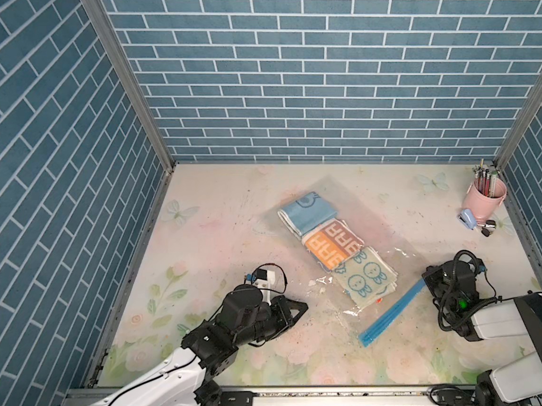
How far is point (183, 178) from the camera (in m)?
1.211
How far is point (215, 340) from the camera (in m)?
0.626
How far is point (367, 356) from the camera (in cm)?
82.8
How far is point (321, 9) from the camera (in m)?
0.865
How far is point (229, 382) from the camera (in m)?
0.790
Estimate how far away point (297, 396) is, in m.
0.787
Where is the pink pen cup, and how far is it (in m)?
(484, 197), 1.011 m
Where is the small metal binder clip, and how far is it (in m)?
(489, 223), 1.061 m
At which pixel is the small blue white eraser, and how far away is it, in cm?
(466, 216), 105.1 cm
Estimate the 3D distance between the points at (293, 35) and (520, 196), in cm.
89.5
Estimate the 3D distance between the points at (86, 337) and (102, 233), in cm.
25.2
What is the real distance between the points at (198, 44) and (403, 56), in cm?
55.9
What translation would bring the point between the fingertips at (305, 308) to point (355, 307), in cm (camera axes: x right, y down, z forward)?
12.2, 2.1, 7.0
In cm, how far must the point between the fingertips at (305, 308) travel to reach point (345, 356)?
15.4
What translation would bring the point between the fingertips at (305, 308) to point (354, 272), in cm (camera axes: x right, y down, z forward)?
12.6, -5.4, 13.5
